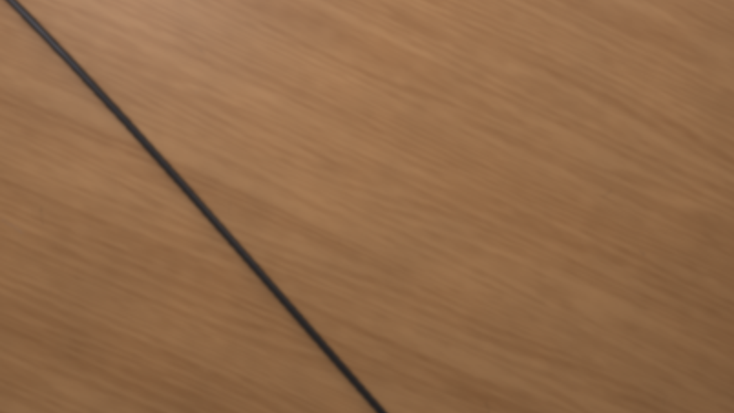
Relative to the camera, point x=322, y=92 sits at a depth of sixteen inches.
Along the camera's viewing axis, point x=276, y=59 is sixteen inches out.
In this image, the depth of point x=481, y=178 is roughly seventeen inches.
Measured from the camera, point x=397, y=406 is seventeen inches away.
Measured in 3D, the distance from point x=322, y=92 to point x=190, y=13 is three inches.
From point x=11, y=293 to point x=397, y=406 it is nine inches.
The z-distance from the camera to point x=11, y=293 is seventeen inches.
